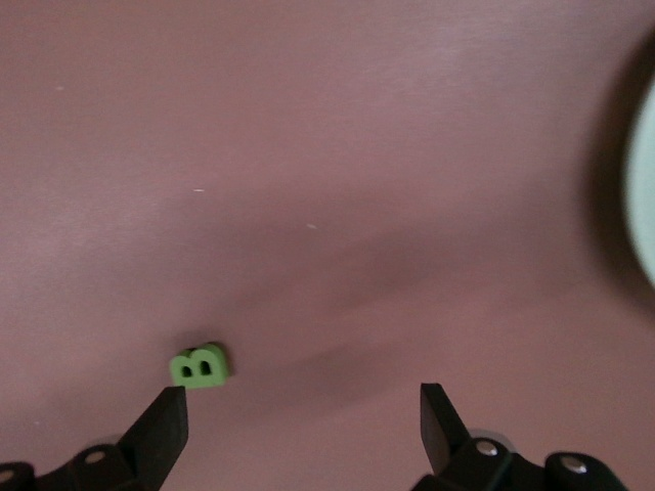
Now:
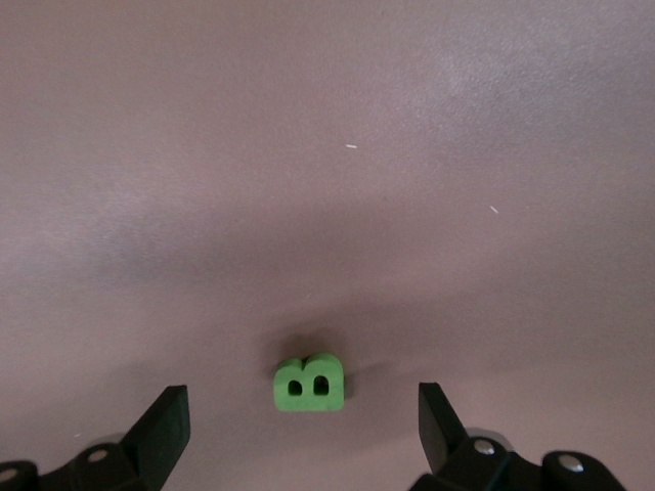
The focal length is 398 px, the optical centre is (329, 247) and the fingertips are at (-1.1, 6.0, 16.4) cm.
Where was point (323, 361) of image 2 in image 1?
[205, 350]
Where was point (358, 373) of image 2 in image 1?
[236, 357]
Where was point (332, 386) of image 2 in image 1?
[213, 368]
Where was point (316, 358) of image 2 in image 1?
[199, 348]
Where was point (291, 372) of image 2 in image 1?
[181, 360]
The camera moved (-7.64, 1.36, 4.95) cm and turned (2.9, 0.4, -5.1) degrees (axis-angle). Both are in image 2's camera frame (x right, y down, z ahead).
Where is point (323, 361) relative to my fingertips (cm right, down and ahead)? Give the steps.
Match in image 1: (205, 350)
Lens distortion: small
Corrected for the turn = (205, 350) rotated by (-2.9, -0.4, 5.1) degrees = (190, 360)
Shift in x = 190 − 323 = -133 px
Pixels from centre = 190 − 329 = -139 px
Depth = (focal length × move right − pixels from centre × move ahead) / shift = (398 × (-7.64) − (-139) × 4.95) / (-133) = (-3040.72 − (-688.05)) / (-133) = -2352.67 / (-133) = 17.7 cm
Right of the camera = (x − centre x) × depth / focal length = (323 − 329) × 17.7 / 398 = -0.3 cm
Down from the camera = (y − centre y) × depth / focal length = (361 − 247) × 17.7 / 398 = 5.1 cm
From the fingertips = (right, down, depth) − fingertips = (-0.3, 5.1, 17.7) − (-1.1, 6.0, 16.4) = (0.8, -0.9, 1.3) cm
Between the fingers? maybe
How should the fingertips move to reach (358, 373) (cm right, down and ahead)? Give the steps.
Match in image 1: (236, 357)
Lens distortion: small
Corrected for the turn = (236, 357) rotated by (-2.9, -0.4, 5.1) degrees = (221, 370)
Shift in x = 221 − 358 = -137 px
Pixels from centre = 221 − 329 = -108 px
Depth = (focal length × move right − pixels from centre × move ahead) / shift = (398 × (-7.64) − (-108) × 4.95) / (-137) = (-3040.72 − (-534.6)) / (-137) = -2506.12 / (-137) = 18.3 cm
Right of the camera = (x − centre x) × depth / focal length = (358 − 329) × 18.3 / 398 = 1.3 cm
Down from the camera = (y − centre y) × depth / focal length = (373 − 247) × 18.3 / 398 = 5.8 cm
From the fingertips = (right, down, depth) − fingertips = (1.3, 5.8, 18.3) − (-1.1, 6.0, 16.4) = (2.4, -0.2, 1.9) cm
Between the fingers? no
